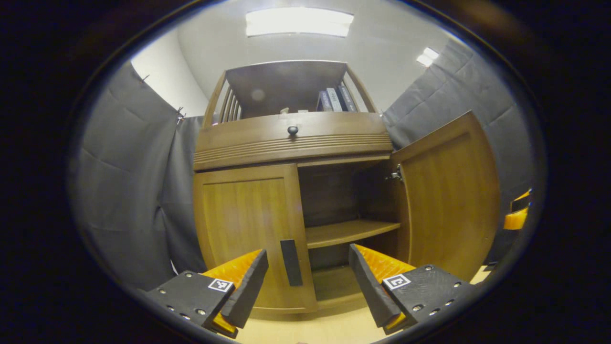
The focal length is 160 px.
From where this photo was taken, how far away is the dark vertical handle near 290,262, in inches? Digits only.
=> 11.9
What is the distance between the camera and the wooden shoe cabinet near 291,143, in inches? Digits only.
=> 15.7
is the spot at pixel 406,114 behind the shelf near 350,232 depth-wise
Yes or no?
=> yes
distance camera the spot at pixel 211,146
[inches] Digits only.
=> 15.1
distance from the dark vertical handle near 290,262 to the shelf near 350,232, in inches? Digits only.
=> 8.0
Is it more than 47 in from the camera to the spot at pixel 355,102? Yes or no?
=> no
